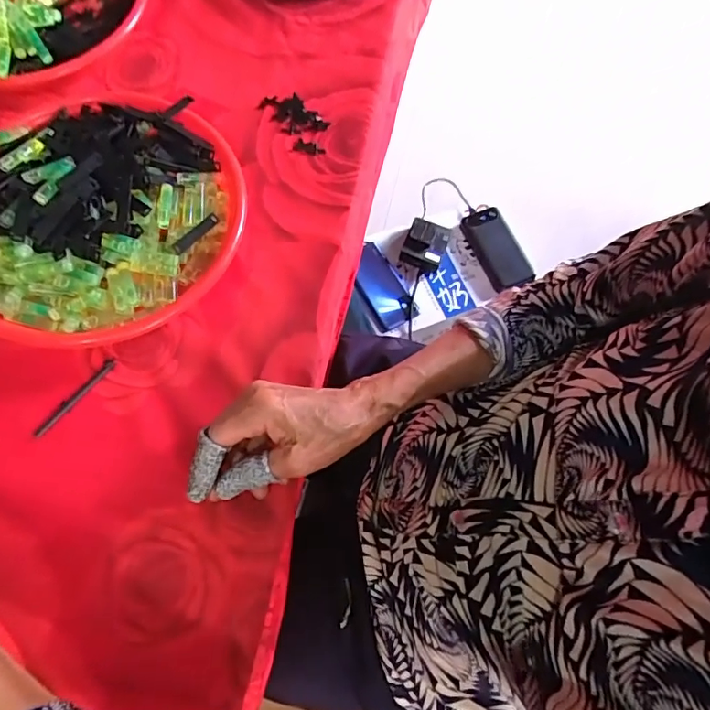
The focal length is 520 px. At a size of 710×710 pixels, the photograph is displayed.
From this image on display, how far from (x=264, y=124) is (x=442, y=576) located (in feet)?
1.446

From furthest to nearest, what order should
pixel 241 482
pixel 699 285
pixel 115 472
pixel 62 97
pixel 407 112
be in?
pixel 407 112
pixel 62 97
pixel 115 472
pixel 241 482
pixel 699 285

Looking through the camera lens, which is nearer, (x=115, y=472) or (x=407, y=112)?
(x=115, y=472)

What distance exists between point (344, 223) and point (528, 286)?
0.572 ft

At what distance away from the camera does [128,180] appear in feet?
1.420

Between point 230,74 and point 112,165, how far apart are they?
18.2cm

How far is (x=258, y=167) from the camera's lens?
49.5 cm

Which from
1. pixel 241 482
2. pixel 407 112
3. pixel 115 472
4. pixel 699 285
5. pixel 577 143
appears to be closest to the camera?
pixel 699 285

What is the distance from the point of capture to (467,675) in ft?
1.245

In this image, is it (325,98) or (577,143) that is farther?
(577,143)

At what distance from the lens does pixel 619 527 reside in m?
0.262

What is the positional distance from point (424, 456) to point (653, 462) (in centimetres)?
18.5

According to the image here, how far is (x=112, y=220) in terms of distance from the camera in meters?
0.426

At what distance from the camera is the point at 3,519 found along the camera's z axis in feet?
1.256

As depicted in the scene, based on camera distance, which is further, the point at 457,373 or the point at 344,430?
the point at 457,373

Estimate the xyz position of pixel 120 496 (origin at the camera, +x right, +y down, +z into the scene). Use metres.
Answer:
(-0.176, 0.106, 0.392)

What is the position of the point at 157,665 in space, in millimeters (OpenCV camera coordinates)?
(-136, 214, 359)

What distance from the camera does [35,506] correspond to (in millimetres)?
386

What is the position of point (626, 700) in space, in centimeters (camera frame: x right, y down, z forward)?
(12.6, 16.0, 24.1)

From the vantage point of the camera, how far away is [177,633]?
1.196ft

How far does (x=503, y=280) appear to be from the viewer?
93.4 centimetres

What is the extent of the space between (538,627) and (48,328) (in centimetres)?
40.6

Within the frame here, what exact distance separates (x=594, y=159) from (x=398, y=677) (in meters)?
1.444
